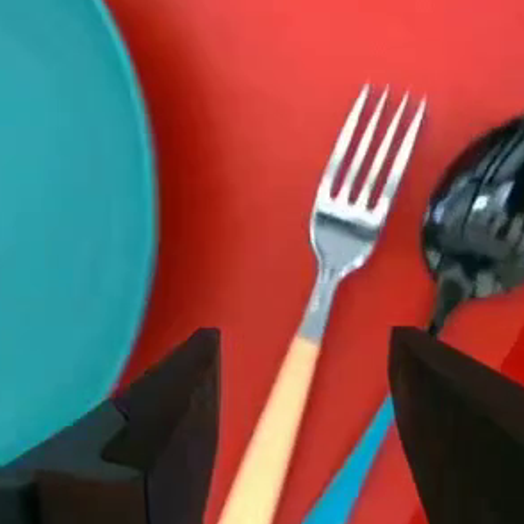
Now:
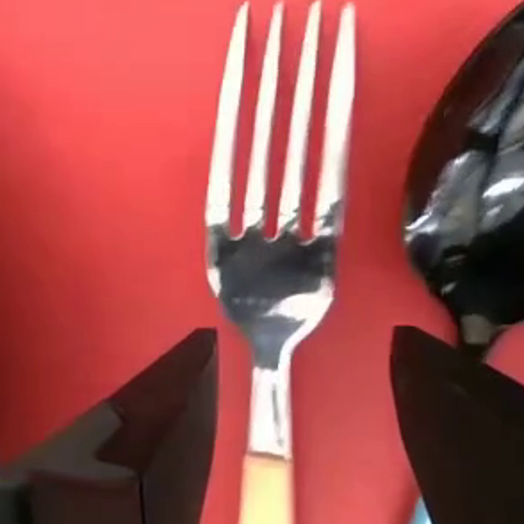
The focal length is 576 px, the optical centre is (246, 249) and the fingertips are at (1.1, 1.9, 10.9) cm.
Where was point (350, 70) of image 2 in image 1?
[414, 133]
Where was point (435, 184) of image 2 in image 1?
[448, 194]
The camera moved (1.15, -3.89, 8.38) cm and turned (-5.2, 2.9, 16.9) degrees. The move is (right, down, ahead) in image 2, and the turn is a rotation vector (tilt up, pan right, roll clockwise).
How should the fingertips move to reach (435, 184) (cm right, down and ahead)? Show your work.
Match in image 1: (448, 194)
Lens distortion: small
Corrected for the turn = (448, 194) rotated by (5.2, -2.9, -16.9) degrees = (387, 90)
Parallax in y = 90 - 184 = -94 px
Pixels from centre = 90 - 249 = -159 px
Depth = (focal length · move down - pixels from centre · move ahead) / parallax = (576 · (-3.89) - (-159) · 8.38) / (-94) = (-2240.64 - (-1332.42)) / (-94) = -908.22 / (-94) = 9.7 cm
Right of the camera = (x - centre x) · depth / focal length = (435 - 246) · 9.7 / 576 = 3.2 cm
Down from the camera = (y - centre y) · depth / focal length = (184 - 249) · 9.7 / 576 = -1.1 cm
From the fingertips = (right, down, depth) - fingertips = (3.2, -1.1, 9.7) - (1.1, 1.9, 10.9) = (2.1, -3.0, -1.2) cm
Would closing now pinch that exact spot? no
